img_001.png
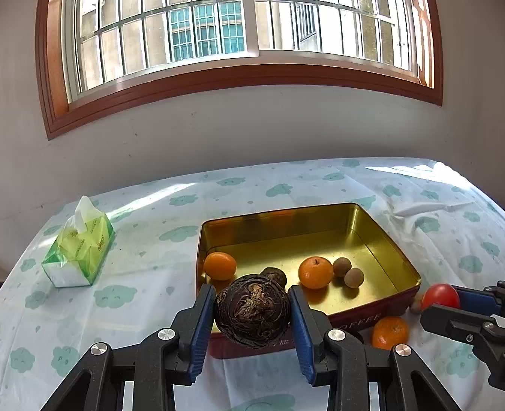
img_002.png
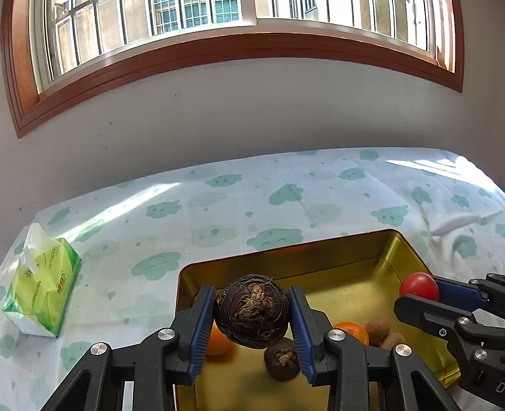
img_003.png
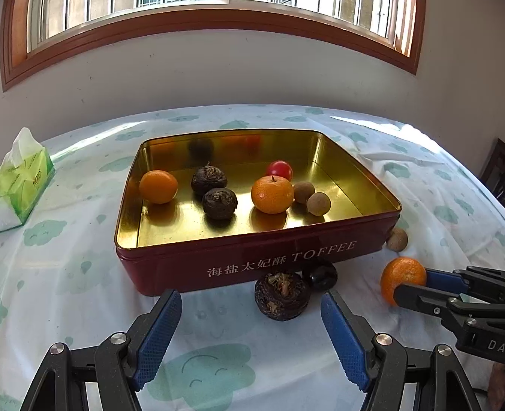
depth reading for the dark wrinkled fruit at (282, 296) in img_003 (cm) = 13.7
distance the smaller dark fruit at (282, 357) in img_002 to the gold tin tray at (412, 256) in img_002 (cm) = 16.5
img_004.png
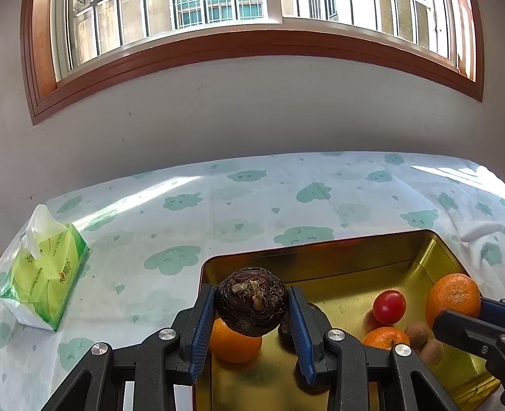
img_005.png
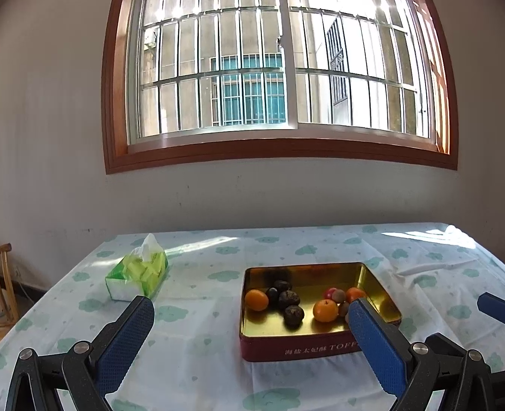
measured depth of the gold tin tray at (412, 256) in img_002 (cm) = 19.4
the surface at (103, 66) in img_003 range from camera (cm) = 47.1
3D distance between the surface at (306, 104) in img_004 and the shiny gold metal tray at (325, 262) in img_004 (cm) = 45.1
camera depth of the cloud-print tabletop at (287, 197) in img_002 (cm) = 36.8
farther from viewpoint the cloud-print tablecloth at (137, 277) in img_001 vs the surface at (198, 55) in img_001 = surface at (198, 55) in img_001
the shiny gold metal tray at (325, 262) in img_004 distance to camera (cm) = 19.9
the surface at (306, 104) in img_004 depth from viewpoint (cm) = 52.6
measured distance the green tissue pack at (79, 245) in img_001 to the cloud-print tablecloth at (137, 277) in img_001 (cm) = 11.2
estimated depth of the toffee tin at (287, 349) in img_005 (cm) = 25.1
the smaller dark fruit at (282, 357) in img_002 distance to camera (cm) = 15.0
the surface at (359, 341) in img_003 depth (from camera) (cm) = 6.7
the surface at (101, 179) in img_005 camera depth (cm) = 83.7
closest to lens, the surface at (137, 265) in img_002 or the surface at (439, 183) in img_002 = surface at (137, 265) in img_002
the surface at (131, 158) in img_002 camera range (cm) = 56.6
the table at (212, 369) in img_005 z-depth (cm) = 24.5
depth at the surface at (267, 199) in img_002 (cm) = 37.0
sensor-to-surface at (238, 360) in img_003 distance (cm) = 11.9
